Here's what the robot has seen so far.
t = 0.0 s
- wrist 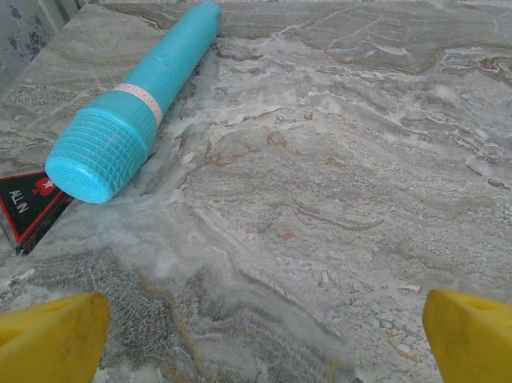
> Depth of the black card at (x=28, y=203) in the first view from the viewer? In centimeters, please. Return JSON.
{"estimate_cm": 18.2}
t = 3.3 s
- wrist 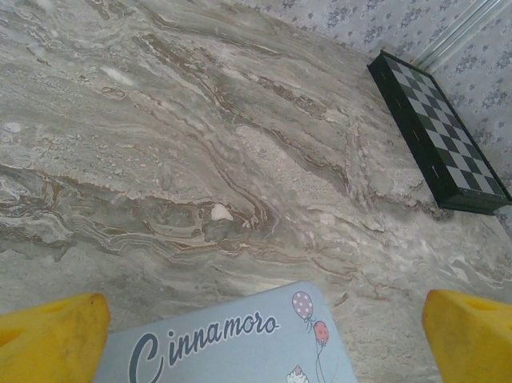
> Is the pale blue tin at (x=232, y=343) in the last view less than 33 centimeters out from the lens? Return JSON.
{"estimate": true}
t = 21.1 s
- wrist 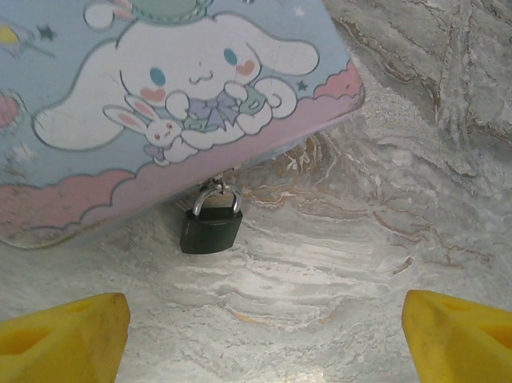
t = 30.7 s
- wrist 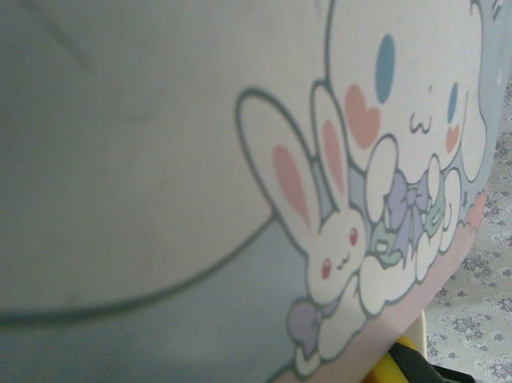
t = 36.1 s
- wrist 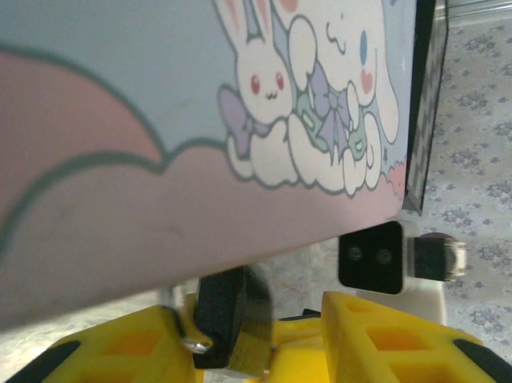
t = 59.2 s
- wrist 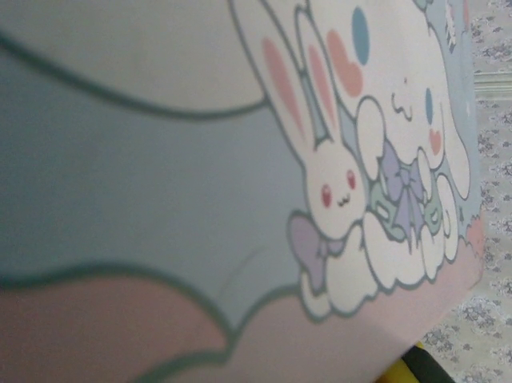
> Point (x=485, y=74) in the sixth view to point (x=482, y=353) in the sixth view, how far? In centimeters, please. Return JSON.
{"estimate_cm": 55.6}
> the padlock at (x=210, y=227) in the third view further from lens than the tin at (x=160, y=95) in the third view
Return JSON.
{"estimate": true}
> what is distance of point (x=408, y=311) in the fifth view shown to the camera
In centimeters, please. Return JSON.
{"estimate_cm": 17.5}
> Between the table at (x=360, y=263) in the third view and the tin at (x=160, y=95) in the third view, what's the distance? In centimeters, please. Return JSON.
{"estimate_cm": 18.4}
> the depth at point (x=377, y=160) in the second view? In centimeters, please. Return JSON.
{"estimate_cm": 49.0}
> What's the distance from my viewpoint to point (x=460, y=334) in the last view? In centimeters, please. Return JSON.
{"estimate_cm": 56.8}
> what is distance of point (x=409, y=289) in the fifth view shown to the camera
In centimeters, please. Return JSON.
{"estimate_cm": 17.1}
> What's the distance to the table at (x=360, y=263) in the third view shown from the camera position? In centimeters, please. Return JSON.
{"estimate_cm": 23.6}
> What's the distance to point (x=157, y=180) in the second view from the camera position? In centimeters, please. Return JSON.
{"estimate_cm": 28.1}
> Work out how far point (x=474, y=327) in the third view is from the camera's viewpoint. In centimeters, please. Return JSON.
{"estimate_cm": 6.7}
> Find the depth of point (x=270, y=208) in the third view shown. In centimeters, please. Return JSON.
{"estimate_cm": 21.6}
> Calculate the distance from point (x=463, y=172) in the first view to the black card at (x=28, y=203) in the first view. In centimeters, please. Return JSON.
{"estimate_cm": 26.4}
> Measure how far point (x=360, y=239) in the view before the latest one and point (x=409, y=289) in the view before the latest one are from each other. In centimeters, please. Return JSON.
{"estimate_cm": 3.7}
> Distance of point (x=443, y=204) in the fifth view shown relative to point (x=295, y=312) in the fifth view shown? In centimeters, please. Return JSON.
{"estimate_cm": 48.7}
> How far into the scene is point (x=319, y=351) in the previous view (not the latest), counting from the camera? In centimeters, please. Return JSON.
{"estimate_cm": 10.9}
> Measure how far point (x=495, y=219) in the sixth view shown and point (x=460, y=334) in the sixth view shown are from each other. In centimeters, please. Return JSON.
{"estimate_cm": 23.1}
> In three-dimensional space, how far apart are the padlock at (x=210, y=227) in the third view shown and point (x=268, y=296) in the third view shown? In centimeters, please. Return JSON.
{"estimate_cm": 6.7}
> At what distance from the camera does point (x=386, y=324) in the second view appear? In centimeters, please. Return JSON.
{"estimate_cm": 32.4}
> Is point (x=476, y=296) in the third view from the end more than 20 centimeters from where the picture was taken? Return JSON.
{"estimate": true}
